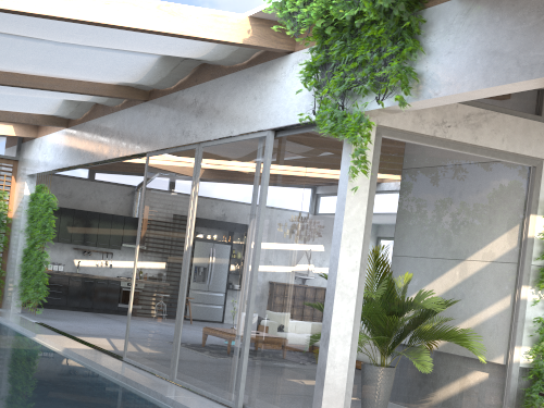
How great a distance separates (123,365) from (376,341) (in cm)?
488

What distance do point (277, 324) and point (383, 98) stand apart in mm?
2551

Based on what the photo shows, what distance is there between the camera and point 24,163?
19.5 metres

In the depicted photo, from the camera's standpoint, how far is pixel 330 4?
303 inches

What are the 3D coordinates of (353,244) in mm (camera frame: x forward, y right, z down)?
(7918, 665, 333)

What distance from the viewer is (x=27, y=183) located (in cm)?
1927

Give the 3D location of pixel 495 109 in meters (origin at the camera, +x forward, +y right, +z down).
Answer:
(8.60, 1.98, -0.83)

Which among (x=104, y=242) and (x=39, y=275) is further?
(x=104, y=242)

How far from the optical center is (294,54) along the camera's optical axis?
9.11m

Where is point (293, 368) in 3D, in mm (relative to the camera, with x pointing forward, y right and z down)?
(8490, 188, 1459)

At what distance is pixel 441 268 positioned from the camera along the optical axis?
27.5 feet

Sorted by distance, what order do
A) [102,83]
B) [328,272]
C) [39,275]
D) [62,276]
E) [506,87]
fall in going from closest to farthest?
[506,87] → [328,272] → [102,83] → [39,275] → [62,276]

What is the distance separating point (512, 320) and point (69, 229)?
14840 millimetres

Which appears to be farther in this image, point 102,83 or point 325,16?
point 102,83

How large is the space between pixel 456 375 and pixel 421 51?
9.79ft

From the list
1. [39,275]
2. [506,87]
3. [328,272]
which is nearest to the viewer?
[506,87]

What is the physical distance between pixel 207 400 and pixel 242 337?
0.84 m

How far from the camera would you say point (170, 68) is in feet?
37.6

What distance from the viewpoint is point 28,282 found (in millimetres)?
18379

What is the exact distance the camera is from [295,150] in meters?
9.05

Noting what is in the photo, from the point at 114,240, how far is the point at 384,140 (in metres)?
15.0

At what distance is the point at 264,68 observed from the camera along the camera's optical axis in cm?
967

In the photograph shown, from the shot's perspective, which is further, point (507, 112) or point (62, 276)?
point (62, 276)
